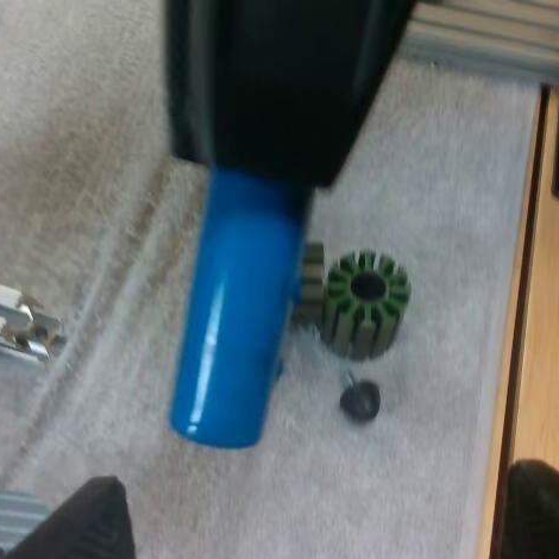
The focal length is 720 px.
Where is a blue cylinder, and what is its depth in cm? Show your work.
Pixel: (256, 217)
Endpoints: (190, 302), (286, 319)
Size in the image = √((286 - 190)² + (319 - 302)²) = 97 px
True size ≈ 1.7 cm
Depth = focal length × true size / size in the image = 720 × 1.7 / 97 = 12.6 cm
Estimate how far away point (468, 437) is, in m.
0.344
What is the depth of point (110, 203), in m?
0.400
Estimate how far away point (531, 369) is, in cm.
36.3
